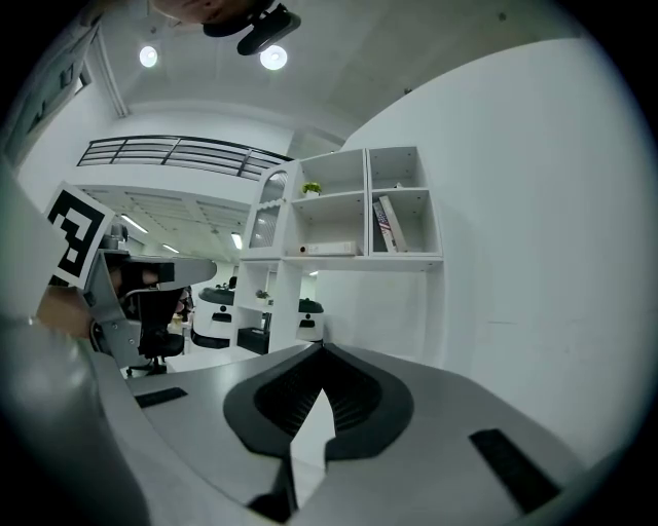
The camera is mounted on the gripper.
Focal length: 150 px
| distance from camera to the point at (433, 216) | 54 cm |
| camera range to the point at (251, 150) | 214 cm |
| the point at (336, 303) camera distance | 152 cm |
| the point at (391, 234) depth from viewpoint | 59 cm |
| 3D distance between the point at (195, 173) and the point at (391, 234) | 272 cm |
